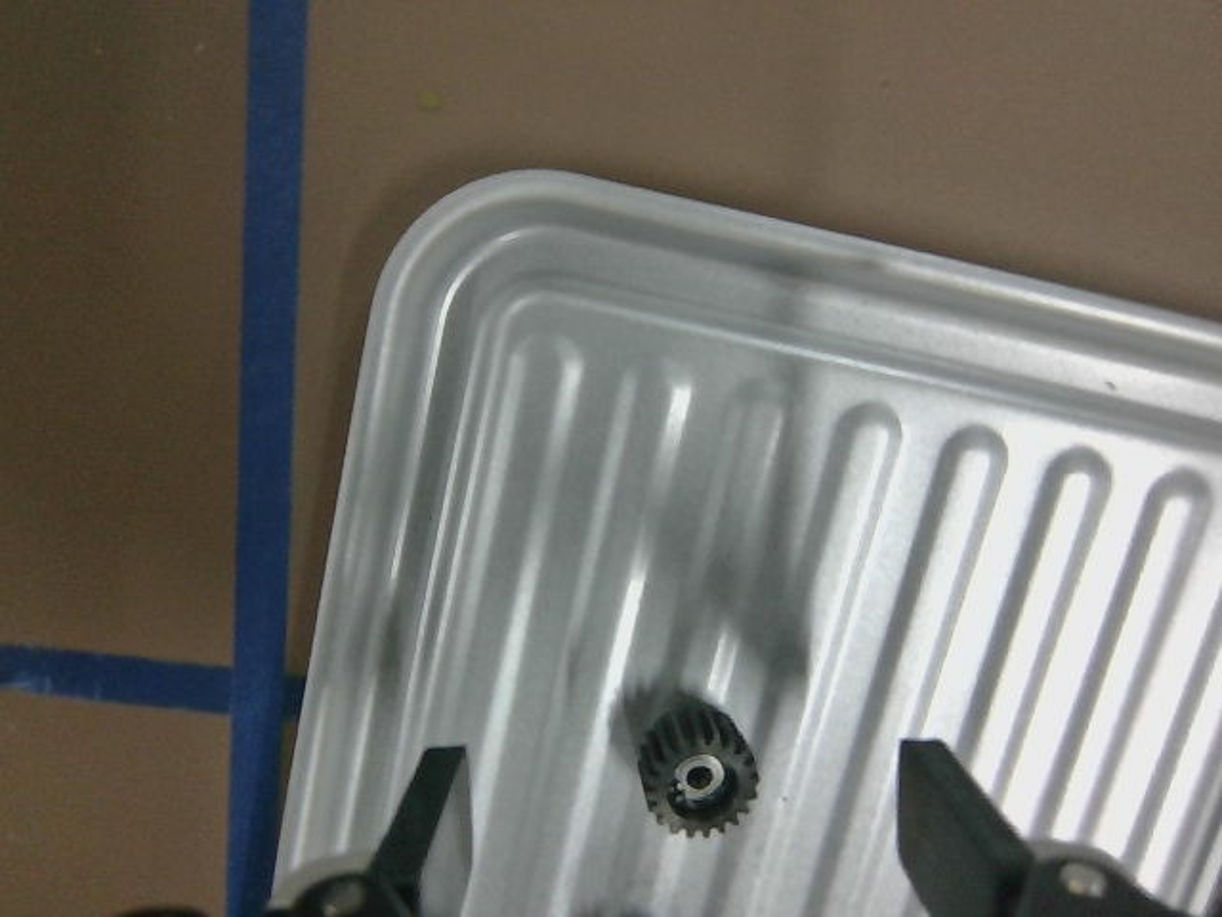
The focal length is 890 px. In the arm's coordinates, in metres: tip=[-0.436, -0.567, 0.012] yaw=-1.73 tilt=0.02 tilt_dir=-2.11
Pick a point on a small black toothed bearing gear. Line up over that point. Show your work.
Small black toothed bearing gear: pixel (697, 763)
Spot straight below the gripper: (679, 773)
Gap right in the image ~ 0.003 m
Gap up in the image ~ 0.000 m
Image right, in the arm's axes = (cos(yaw), sin(yaw)) = (cos(-1.73), sin(-1.73)) = (-0.159, -0.987)
Image up, in the arm's axes = (-sin(yaw), cos(yaw)) = (0.987, -0.159)
Move = gap right * image right + gap up * image up = 0.003 * (-0.159, -0.987) + 0.000 * (0.987, -0.159) = (0.000, -0.003) m
Goal = tip + move = (-0.436, -0.567) + (0.000, -0.003) = (-0.436, -0.570) m
Length of the move = sqrt(0.000**2 + (-0.003)**2) = 0.003 m
Lined up to begin with (within 0.02 m)? 0.003 < 0.02, so yes
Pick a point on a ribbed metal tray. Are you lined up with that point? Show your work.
Ribbed metal tray: pixel (850, 491)
Spot straight below the gripper: (679, 773)
Gap right in the image ~ 0.034 m
Gap up in the image ~ 0.050 m
Image right, in the arm's axes = (cos(yaw), sin(yaw)) = (cos(-1.73), sin(-1.73)) = (-0.159, -0.987)
Image up, in the arm's axes = (-sin(yaw), cos(yaw)) = (0.987, -0.159)
Move = gap right * image right + gap up * image up = 0.034 * (-0.159, -0.987) + 0.050 * (0.987, -0.159) = (0.044, -0.042) m
Goal = tip + move = (-0.436, -0.567) + (0.044, -0.042) = (-0.392, -0.609) m
Length of the move = sqrt(0.044**2 + (-0.042)**2) = 0.061 m
Lined up (within 0.02 m)? 0.061 >= 0.02, so no
